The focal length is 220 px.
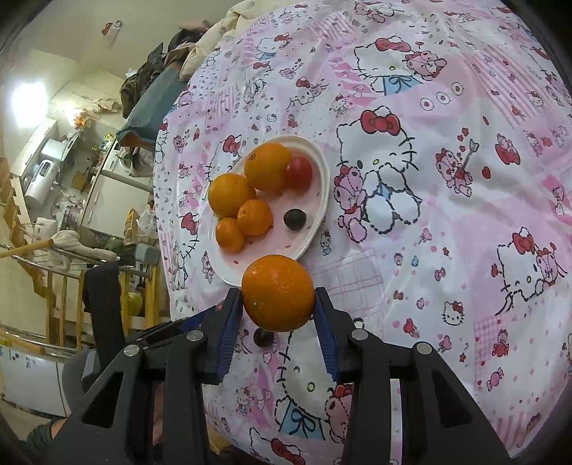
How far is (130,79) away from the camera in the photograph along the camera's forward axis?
62.2 centimetres

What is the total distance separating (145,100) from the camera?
479 millimetres

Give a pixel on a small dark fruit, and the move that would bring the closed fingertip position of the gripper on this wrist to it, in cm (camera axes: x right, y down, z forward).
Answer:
(262,337), offset (-1.7, 6.9, 8.9)

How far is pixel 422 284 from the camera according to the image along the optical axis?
0.429ft

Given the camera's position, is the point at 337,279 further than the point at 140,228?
No

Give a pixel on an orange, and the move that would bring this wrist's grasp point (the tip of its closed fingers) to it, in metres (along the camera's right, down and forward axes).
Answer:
[278, 292], offset (-0.001, -0.010, -0.023)

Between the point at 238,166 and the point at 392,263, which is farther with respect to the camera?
the point at 238,166

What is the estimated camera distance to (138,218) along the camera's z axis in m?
1.923

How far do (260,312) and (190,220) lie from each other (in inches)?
11.86

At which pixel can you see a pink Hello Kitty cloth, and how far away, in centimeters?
(447, 215), 13.7 centimeters

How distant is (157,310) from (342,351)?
157.7 centimetres

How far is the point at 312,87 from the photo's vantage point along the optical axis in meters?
0.275

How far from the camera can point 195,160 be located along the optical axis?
43.1cm

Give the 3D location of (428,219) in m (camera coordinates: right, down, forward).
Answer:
(0.120, -0.015, 0.146)

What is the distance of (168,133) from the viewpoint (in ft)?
1.544

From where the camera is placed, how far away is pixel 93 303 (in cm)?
11.2

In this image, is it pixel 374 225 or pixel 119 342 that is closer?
pixel 119 342

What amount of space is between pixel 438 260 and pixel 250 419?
243mm

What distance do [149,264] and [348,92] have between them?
1.996 meters

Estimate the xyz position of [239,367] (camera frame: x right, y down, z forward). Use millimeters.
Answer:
(-46, 156, 232)
